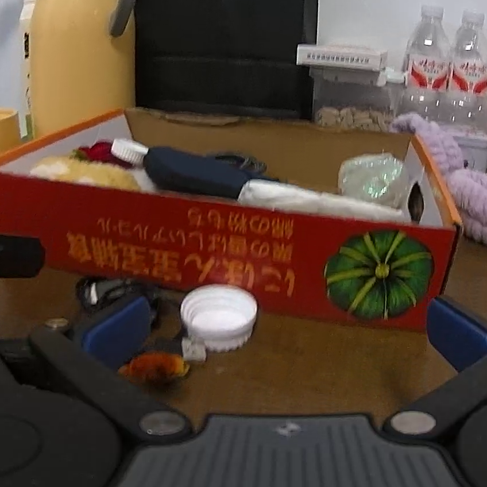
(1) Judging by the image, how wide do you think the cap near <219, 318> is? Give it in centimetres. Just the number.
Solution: 4.0
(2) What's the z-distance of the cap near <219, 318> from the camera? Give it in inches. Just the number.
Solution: 8.6
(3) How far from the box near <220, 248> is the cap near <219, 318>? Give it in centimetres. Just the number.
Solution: 4.0
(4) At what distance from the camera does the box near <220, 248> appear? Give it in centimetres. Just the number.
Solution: 23.5
